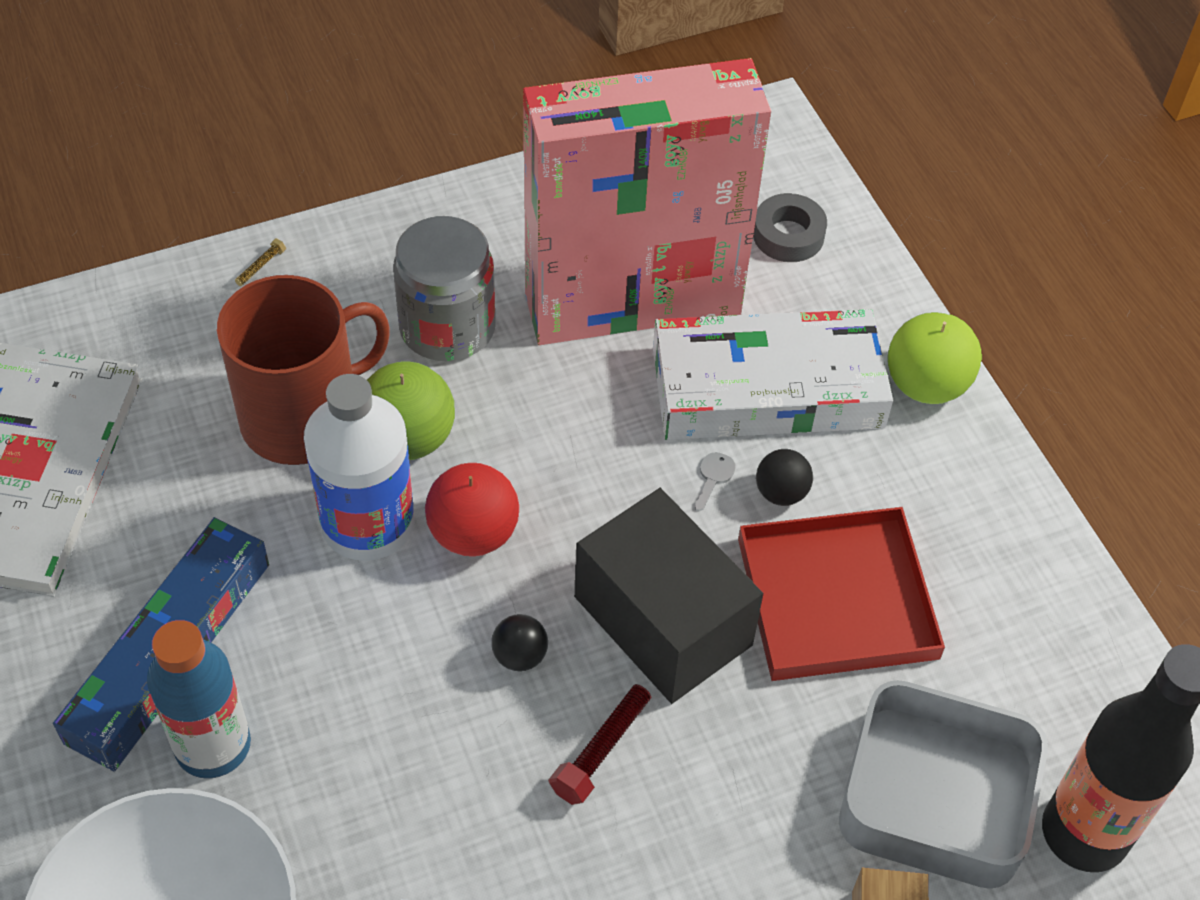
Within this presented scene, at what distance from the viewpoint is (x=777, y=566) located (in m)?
1.29

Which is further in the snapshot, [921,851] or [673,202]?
[673,202]

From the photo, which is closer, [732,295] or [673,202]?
[673,202]

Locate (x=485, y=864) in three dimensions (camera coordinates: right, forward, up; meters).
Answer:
(-0.075, 1.161, -0.272)

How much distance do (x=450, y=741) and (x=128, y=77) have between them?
1814 mm

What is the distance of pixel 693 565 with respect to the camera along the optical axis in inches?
47.56

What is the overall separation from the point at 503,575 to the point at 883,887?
35.4 centimetres

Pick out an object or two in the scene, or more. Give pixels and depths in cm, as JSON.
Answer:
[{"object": "bolt", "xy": [261, 261], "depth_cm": 144.0}, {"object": "ball", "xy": [519, 642], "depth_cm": 121.3}]

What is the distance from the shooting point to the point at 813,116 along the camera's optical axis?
5.137 ft

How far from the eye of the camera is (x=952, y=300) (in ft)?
8.26

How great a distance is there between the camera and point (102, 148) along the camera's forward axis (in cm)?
264.0

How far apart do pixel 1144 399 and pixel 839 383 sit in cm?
121.6

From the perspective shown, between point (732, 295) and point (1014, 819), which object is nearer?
point (1014, 819)

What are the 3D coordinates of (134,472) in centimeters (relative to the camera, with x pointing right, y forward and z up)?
(-35.0, 132.9, -1.7)

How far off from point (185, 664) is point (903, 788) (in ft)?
1.59

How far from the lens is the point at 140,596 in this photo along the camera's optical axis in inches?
49.94

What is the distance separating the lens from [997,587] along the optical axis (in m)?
1.29

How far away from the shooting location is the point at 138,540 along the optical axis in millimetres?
1295
